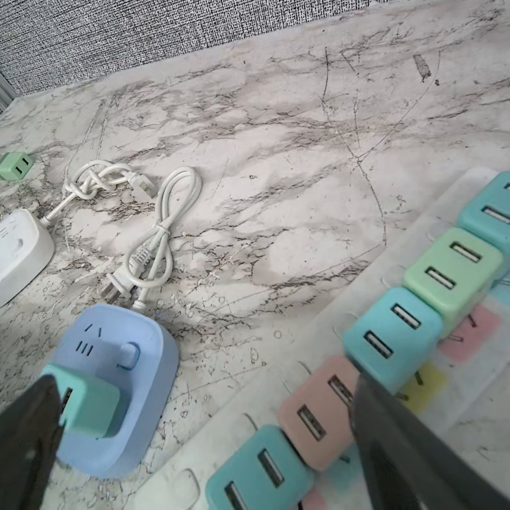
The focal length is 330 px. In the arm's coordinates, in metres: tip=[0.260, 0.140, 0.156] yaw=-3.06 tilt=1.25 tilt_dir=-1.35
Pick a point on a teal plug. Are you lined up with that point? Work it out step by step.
Teal plug: at (92, 405)
Spot straight below the gripper: (305, 472)
Error right in the picture ≈ -0.106 m
Error up in the picture ≈ 0.025 m
Picture right, in the arm's axes = (cos(yaw), sin(yaw)) = (cos(-3.06), sin(-3.06)) = (-0.997, -0.082)
Picture up, in the arm's axes = (-sin(yaw), cos(yaw)) = (0.082, -0.997)
Move = error right × picture right + error up × picture up = -0.106 × (-0.997, -0.082) + 0.025 × (0.082, -0.997) = (0.108, -0.016) m
Goal = tip + move = (0.260, 0.140) + (0.108, -0.016) = (0.368, 0.124) m
Distance to move = √(0.108² + (-0.016)²) = 0.109 m
Lined up (within 0.02 m)? 0.109 ≥ 0.02, so no
